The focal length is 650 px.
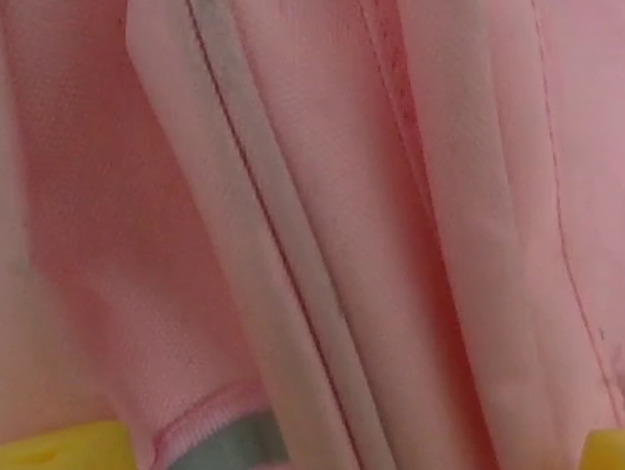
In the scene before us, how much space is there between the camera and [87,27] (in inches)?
3.58

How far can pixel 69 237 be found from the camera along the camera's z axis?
0.295 ft

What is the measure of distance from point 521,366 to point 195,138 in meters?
0.052

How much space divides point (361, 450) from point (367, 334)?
0.015 m

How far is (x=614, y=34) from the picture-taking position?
0.374ft

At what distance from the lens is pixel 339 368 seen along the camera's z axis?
0.083m

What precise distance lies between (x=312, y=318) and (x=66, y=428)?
0.037 metres

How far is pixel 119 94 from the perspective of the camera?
0.306ft

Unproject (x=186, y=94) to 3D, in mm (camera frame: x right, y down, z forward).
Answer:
(-15, -17, 79)

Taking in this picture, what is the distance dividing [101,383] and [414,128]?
55mm

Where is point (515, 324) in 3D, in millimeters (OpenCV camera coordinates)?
(27, 12, 86)

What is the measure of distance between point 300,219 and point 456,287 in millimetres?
23

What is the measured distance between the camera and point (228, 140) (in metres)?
0.079

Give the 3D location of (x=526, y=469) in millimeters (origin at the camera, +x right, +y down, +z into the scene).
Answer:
(30, 33, 89)

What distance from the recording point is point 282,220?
0.264 feet

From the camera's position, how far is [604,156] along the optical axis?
11.4 centimetres

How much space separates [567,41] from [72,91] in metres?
0.079

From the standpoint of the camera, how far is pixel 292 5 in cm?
8.3
